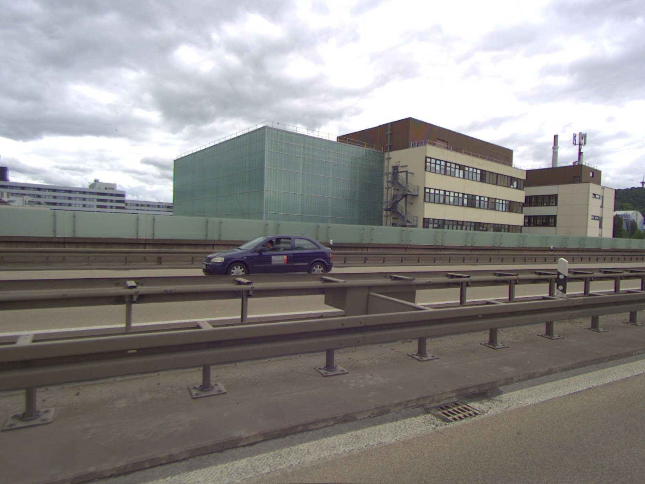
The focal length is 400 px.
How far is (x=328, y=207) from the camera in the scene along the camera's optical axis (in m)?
56.6

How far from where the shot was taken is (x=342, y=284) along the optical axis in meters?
6.04

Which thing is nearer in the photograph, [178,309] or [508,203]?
[178,309]

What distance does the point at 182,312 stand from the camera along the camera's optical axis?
249 inches

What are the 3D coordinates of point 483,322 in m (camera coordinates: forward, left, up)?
(4.97, -2.03, -0.98)

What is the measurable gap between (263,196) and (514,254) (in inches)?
1186

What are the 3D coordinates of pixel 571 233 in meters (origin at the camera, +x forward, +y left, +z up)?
(77.20, -48.66, 1.55)

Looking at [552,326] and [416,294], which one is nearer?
[552,326]

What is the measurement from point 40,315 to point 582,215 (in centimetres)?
8853

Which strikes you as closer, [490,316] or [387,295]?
[490,316]

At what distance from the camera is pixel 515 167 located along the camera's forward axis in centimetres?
7385

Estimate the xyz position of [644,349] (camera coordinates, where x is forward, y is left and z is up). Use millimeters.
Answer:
(5767, -4703, -1514)

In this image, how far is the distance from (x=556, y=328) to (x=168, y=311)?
636cm

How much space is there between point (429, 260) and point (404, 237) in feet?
7.64

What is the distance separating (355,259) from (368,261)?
7.99m

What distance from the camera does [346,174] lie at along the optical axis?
2293 inches

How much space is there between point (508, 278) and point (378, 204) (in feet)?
183

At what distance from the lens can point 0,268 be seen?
13.1 metres

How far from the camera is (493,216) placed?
2739 inches

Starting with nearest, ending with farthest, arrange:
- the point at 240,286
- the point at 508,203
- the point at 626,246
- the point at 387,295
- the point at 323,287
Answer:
the point at 240,286, the point at 323,287, the point at 387,295, the point at 626,246, the point at 508,203

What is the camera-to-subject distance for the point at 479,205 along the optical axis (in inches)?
2619

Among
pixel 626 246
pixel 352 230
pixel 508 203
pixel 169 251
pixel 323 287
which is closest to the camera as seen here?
pixel 323 287

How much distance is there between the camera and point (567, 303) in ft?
19.5
